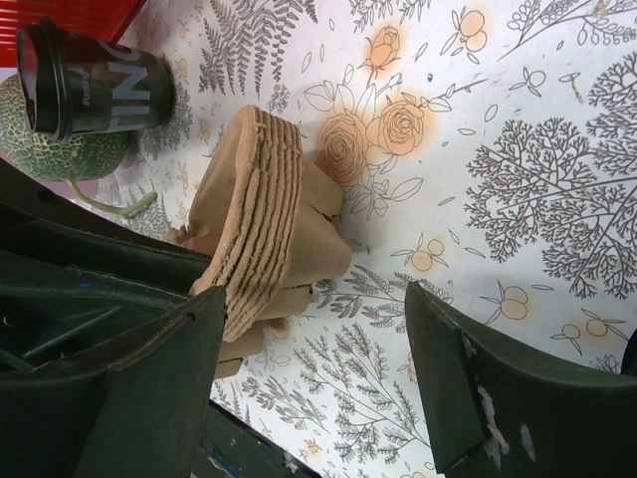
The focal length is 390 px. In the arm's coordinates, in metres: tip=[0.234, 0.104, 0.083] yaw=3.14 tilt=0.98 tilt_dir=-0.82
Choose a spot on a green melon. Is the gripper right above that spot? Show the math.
Green melon: pixel (90, 156)
Where the gripper would land: (418, 259)
Offset right in the image ≈ -0.337 m
Offset up in the image ≈ 0.052 m
Image right, in the arm's axes = (cos(yaw), sin(yaw)) = (cos(3.14), sin(3.14)) = (-1.000, 0.002)
Image up, in the arm's axes = (-sin(yaw), cos(yaw)) = (-0.002, -1.000)
Move = offset right × image right + offset up × image up = -0.337 × (-1.000, 0.002) + 0.052 × (-0.002, -1.000) = (0.337, -0.053) m
Target = tip + move = (0.234, 0.104) + (0.337, -0.053) = (0.571, 0.051) m
Distance to move = √(0.337² + (-0.053)²) = 0.341 m
Lined up (within 0.02 m)? 0.341 ≥ 0.02, so no
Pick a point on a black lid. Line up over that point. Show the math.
Black lid: pixel (38, 40)
Where the gripper would land: (418, 259)
Offset right in the image ≈ -0.247 m
Offset up in the image ≈ 0.132 m
Image right, in the arm's axes = (cos(yaw), sin(yaw)) = (cos(3.14), sin(3.14)) = (-1.000, 0.002)
Image up, in the arm's axes = (-sin(yaw), cos(yaw)) = (-0.002, -1.000)
Move = offset right × image right + offset up × image up = -0.247 × (-1.000, 0.002) + 0.132 × (-0.002, -1.000) = (0.247, -0.132) m
Target = tip + move = (0.234, 0.104) + (0.247, -0.132) = (0.481, -0.028) m
Distance to move = √(0.247² + (-0.132)²) = 0.280 m
Lined up already (within 0.02 m)? 0.280 ≥ 0.02, so no
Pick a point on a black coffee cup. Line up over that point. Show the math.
Black coffee cup: pixel (85, 84)
Where the gripper would land: (418, 259)
Offset right in the image ≈ -0.240 m
Offset up in the image ≈ 0.105 m
Image right, in the arm's axes = (cos(yaw), sin(yaw)) = (cos(3.14), sin(3.14)) = (-1.000, 0.002)
Image up, in the arm's axes = (-sin(yaw), cos(yaw)) = (-0.002, -1.000)
Move = offset right × image right + offset up × image up = -0.240 × (-1.000, 0.002) + 0.105 × (-0.002, -1.000) = (0.240, -0.105) m
Target = tip + move = (0.234, 0.104) + (0.240, -0.105) = (0.474, -0.001) m
Distance to move = √(0.240² + (-0.105)²) = 0.262 m
Lined up already (within 0.02 m)? 0.262 ≥ 0.02, so no
